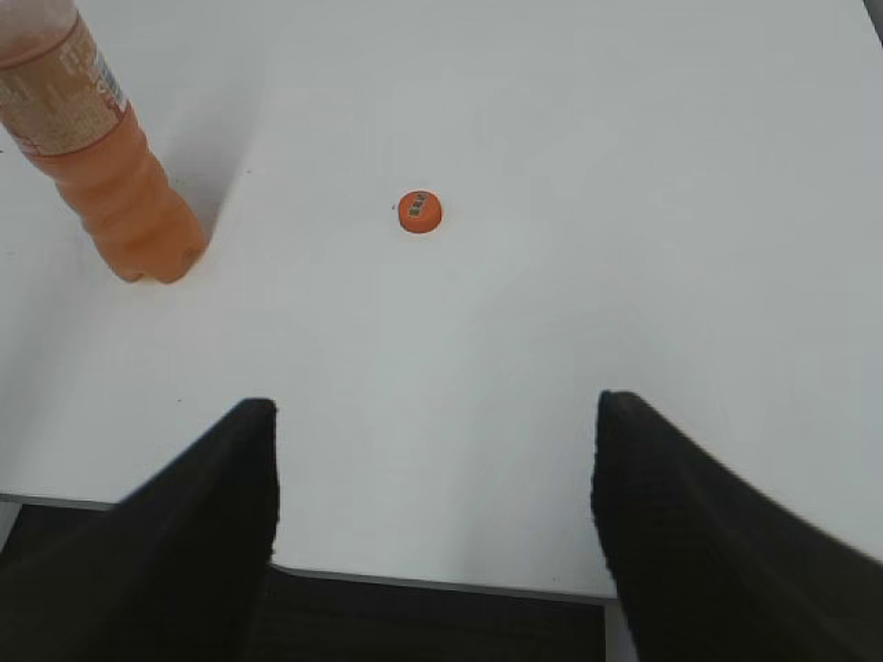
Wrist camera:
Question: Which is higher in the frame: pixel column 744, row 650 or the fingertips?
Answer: In the frame, the fingertips appear higher than pixel column 744, row 650.

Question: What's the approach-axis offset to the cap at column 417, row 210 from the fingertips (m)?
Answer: Roughly 0.332 metres ahead of the tips.

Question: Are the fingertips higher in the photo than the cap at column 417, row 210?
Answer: No.

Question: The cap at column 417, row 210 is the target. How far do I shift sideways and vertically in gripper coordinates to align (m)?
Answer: Move the gripper 0.008 metres left and 0.054 metres down.

